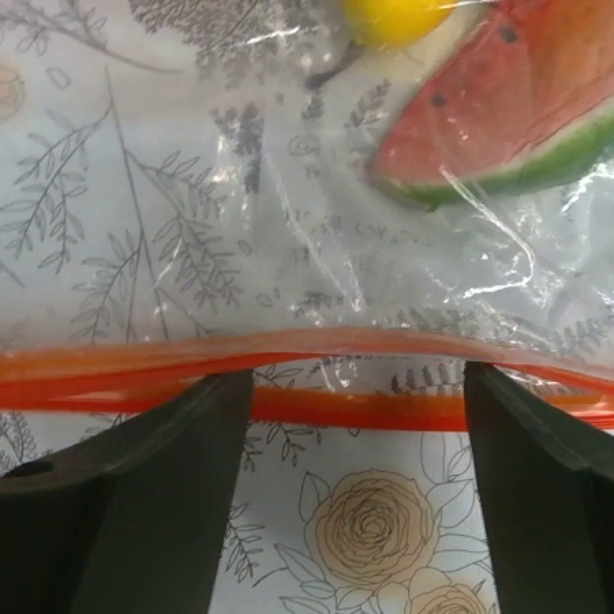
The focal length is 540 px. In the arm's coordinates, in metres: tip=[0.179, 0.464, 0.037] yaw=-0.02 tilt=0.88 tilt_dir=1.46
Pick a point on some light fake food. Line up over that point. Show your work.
Light fake food: pixel (565, 81)
Spot straight below the gripper: (350, 365)
Offset right in the picture ≈ 0.068 m
Offset up in the picture ≈ 0.090 m
Picture right, in the arm's axes = (cos(yaw), sin(yaw)) = (cos(-0.02), sin(-0.02)) = (1.000, -0.020)
Picture up, in the arm's axes = (-sin(yaw), cos(yaw)) = (0.020, 1.000)
Move = offset right * picture right + offset up * picture up = 0.068 * (1.000, -0.020) + 0.090 * (0.020, 1.000) = (0.070, 0.089) m
Goal = tip + move = (0.179, 0.464) + (0.070, 0.089) = (0.249, 0.553) m
Length of the move = sqrt(0.070^2 + 0.089^2) = 0.113 m
Lined up already (within 0.02 m)? 0.113 >= 0.02, so no
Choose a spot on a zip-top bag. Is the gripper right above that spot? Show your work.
Zip-top bag: pixel (334, 272)
Spot straight below the gripper: (350, 365)
Offset right in the picture ≈ -0.005 m
Offset up in the picture ≈ 0.029 m
Picture right, in the arm's axes = (cos(yaw), sin(yaw)) = (cos(-0.02), sin(-0.02)) = (1.000, -0.020)
Picture up, in the arm's axes = (-sin(yaw), cos(yaw)) = (0.020, 1.000)
Move = offset right * picture right + offset up * picture up = -0.005 * (1.000, -0.020) + 0.029 * (0.020, 1.000) = (-0.004, 0.029) m
Goal = tip + move = (0.179, 0.464) + (-0.004, 0.029) = (0.175, 0.493) m
Length of the move = sqrt((-0.004)^2 + 0.029^2) = 0.029 m
Lined up (within 0.02 m)? 0.029 >= 0.02, so no
